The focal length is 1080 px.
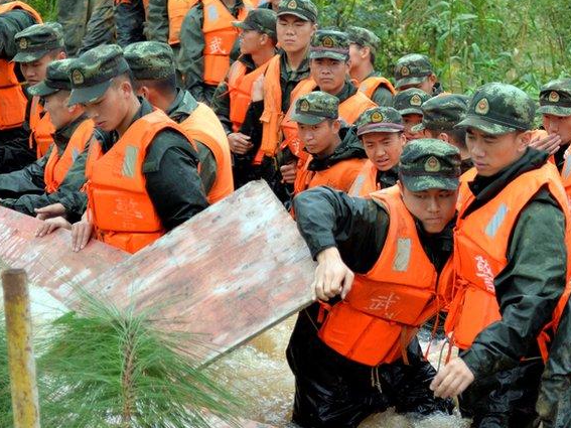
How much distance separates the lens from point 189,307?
4370 mm

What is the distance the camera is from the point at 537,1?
422 inches

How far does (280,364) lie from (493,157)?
8.47 feet

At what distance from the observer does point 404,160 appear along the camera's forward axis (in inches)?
195

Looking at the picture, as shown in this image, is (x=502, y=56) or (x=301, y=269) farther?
(x=502, y=56)

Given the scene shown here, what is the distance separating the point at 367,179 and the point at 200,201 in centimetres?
128

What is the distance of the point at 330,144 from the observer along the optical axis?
6669 millimetres

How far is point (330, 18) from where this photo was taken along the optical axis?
10.4 meters

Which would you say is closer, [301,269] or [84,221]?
[301,269]

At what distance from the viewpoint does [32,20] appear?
8318 millimetres

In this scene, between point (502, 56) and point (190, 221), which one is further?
point (502, 56)

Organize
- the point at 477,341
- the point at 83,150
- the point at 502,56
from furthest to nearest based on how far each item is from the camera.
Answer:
the point at 502,56, the point at 83,150, the point at 477,341

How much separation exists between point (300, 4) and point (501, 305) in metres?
4.05

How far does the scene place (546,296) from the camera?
4224 mm

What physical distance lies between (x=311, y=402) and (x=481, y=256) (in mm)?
1475

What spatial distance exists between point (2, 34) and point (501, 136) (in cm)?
467

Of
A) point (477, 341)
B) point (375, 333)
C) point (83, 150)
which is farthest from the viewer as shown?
point (83, 150)

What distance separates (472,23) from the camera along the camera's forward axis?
11244 millimetres

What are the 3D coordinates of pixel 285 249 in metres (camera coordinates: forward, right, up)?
(4.55, 0.00, -0.15)

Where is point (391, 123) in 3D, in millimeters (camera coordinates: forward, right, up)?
(6196, 609, 523)

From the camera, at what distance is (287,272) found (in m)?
4.46

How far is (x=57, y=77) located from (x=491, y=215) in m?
3.01

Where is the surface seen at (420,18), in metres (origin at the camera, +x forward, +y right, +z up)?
(10.98, 1.38, 2.00)
